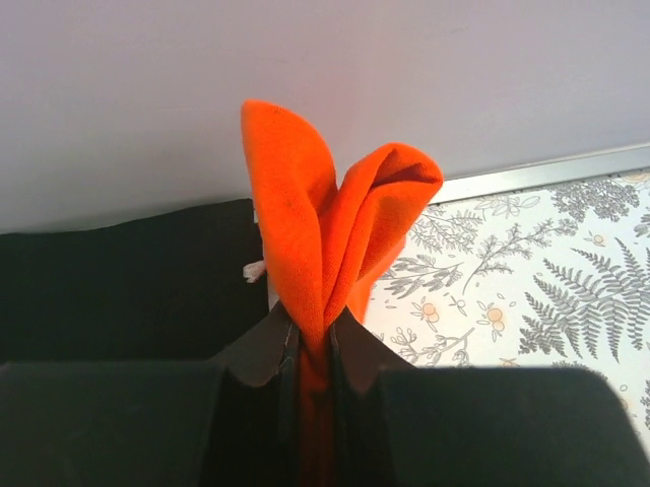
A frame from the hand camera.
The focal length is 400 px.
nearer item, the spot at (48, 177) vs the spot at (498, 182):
The spot at (48, 177)
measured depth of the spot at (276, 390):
2.6 inches
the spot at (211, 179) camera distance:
12.6 inches
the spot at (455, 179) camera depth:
15.2 inches
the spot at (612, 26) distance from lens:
8.7 inches
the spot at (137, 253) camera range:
13.8 inches
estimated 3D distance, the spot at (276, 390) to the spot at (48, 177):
11.4 inches
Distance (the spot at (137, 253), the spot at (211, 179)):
4.0 inches
